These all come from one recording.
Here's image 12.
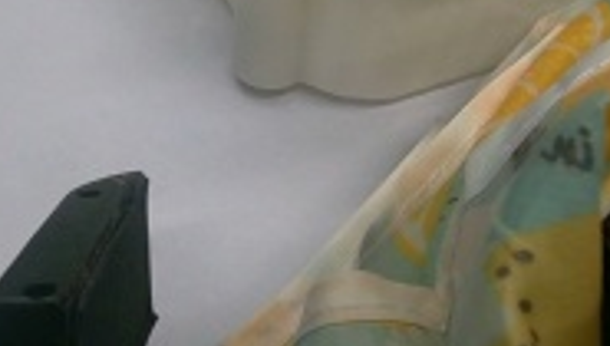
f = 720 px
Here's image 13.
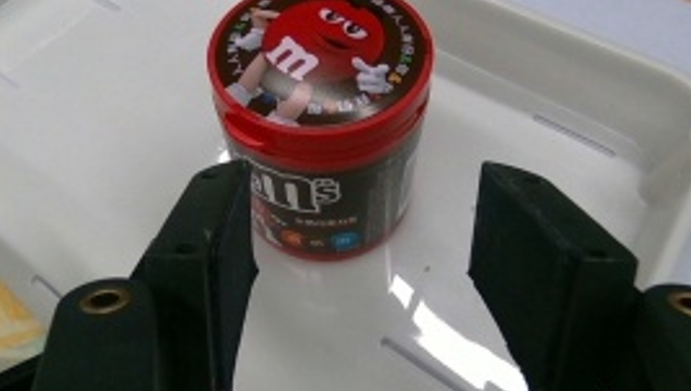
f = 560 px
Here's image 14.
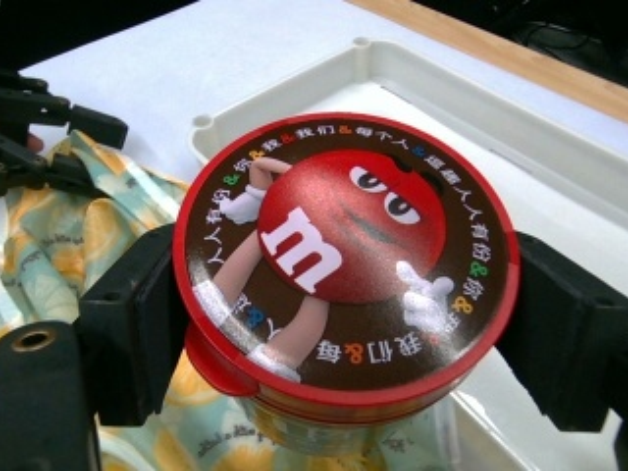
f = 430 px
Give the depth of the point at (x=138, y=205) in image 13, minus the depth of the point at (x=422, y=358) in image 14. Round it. 14 cm
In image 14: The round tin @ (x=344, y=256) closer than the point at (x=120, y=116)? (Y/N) Y
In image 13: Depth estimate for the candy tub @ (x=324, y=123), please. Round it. ~14 cm
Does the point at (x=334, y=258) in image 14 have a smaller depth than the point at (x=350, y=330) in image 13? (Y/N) Y
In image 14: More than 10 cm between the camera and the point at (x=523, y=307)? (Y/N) N
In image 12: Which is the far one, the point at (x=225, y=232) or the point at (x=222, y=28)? the point at (x=222, y=28)
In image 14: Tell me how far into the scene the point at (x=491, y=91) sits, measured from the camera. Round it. ~32 cm
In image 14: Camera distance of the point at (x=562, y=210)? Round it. ~29 cm
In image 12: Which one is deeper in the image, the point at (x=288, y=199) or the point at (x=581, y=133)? the point at (x=288, y=199)
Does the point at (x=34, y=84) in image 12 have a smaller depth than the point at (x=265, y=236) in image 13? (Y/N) Y
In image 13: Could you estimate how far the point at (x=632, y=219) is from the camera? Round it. ~21 cm
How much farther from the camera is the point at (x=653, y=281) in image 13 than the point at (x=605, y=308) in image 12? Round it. 9 cm
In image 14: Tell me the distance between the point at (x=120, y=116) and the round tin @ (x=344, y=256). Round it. ~36 cm
